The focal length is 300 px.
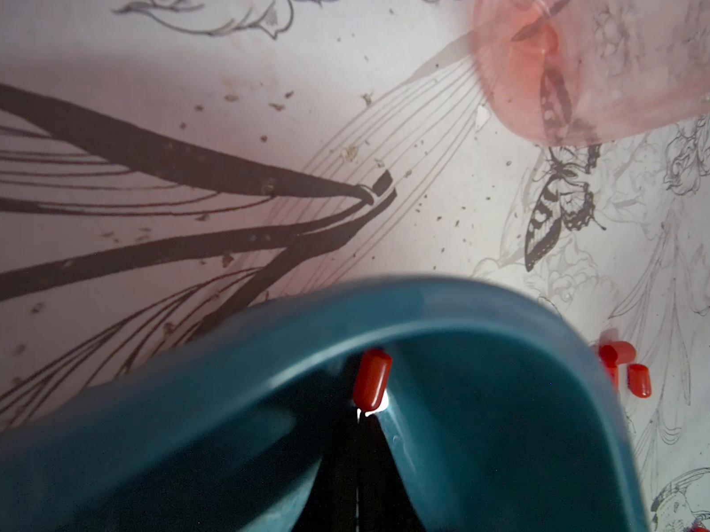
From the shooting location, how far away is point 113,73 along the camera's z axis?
2.83 inches

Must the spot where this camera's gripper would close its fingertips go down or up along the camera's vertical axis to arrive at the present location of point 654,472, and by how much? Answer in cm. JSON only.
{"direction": "down", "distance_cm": 8.1}

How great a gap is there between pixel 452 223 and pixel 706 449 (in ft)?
1.008

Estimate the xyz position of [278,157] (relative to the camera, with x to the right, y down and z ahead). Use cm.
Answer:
(-2.3, -3.0, 8.9)

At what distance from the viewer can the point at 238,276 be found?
86 millimetres

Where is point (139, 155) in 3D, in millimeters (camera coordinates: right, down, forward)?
(-54, -26, 75)

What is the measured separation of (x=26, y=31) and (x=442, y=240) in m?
0.123

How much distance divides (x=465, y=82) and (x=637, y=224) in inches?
5.70

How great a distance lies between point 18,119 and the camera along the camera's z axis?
0.066 metres

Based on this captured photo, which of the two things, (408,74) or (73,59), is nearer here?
(73,59)

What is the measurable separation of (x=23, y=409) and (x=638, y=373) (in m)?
0.264

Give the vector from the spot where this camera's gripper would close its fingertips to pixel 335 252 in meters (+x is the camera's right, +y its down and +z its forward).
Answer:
(-0.008, -0.053, 0.002)

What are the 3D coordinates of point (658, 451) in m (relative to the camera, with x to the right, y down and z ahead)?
(0.206, 0.117, 0.202)

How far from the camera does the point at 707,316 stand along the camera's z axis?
8.68 inches

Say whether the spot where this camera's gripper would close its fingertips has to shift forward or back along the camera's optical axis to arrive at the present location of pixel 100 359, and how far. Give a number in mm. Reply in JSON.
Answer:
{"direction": "back", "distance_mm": 21}

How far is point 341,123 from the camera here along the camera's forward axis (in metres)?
0.096

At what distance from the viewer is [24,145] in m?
0.066

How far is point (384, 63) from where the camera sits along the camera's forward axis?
10.0cm

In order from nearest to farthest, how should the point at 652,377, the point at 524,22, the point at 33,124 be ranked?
the point at 33,124, the point at 524,22, the point at 652,377

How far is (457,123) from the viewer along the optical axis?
4.51 inches

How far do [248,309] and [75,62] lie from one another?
0.223 feet

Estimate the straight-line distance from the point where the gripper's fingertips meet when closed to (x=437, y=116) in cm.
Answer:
10.7

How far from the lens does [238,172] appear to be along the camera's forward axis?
0.277 feet

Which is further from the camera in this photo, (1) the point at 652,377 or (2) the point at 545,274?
(1) the point at 652,377

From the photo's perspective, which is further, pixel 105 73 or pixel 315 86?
pixel 315 86

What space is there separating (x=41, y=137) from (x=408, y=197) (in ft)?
0.323

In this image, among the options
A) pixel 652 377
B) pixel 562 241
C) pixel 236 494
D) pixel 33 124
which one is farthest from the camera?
pixel 652 377
